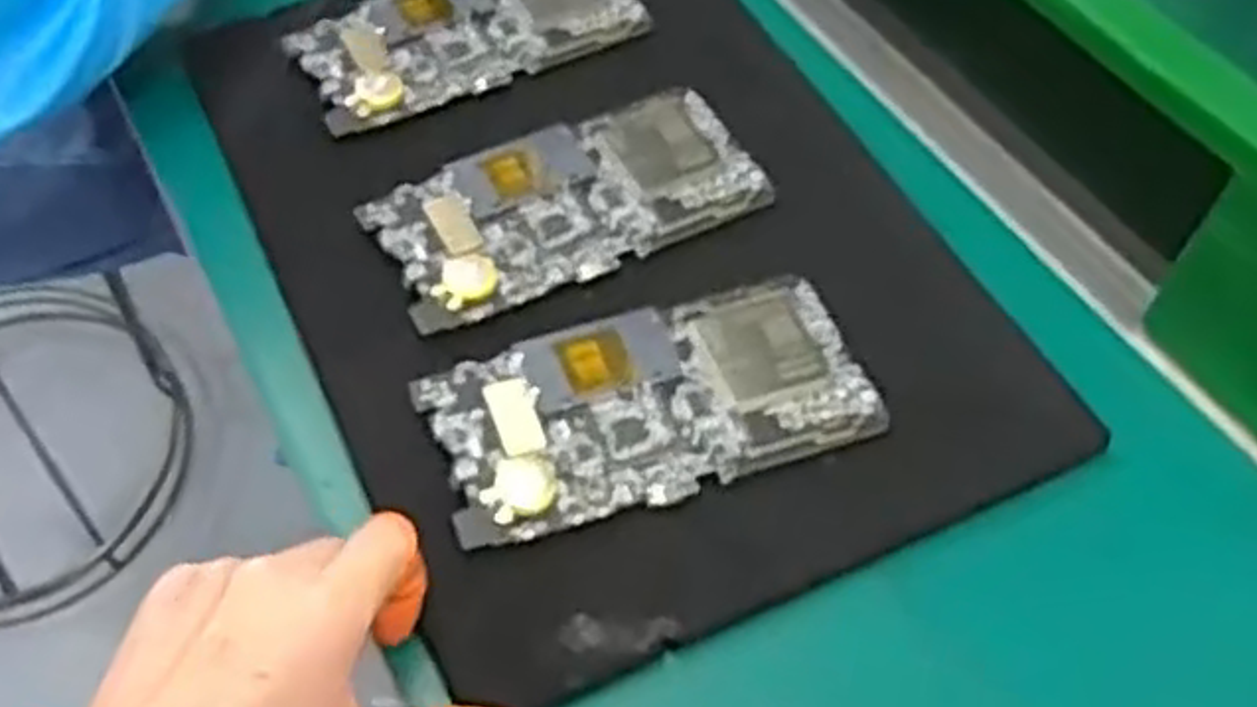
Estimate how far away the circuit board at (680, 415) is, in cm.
45.7
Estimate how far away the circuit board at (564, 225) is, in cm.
51.9
